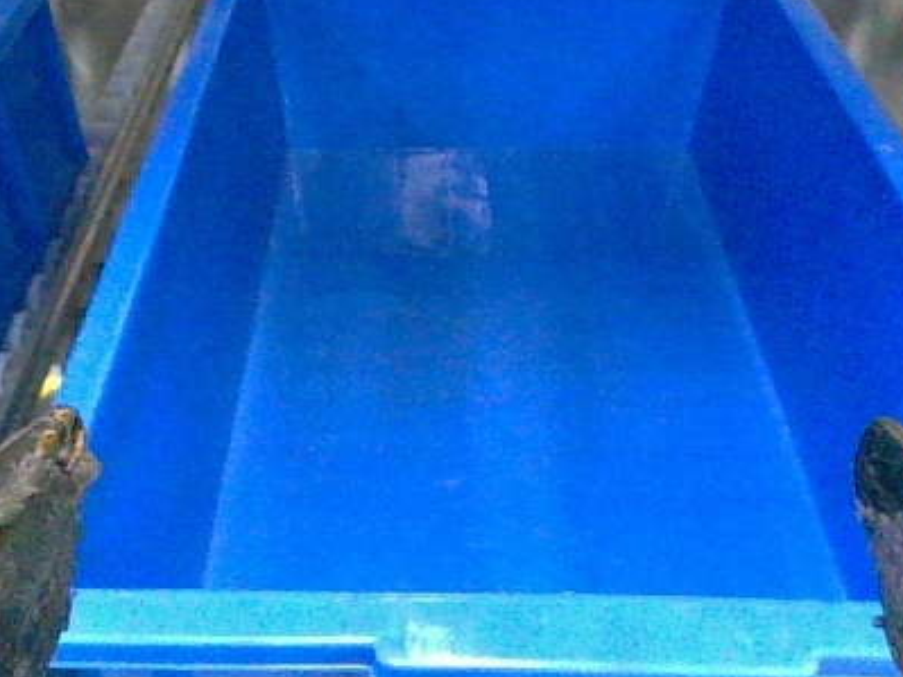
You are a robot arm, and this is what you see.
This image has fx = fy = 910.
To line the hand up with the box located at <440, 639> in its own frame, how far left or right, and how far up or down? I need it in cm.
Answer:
right 0.4 centimeters, down 14.3 centimeters
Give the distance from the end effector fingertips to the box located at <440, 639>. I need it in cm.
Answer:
16.3 centimeters
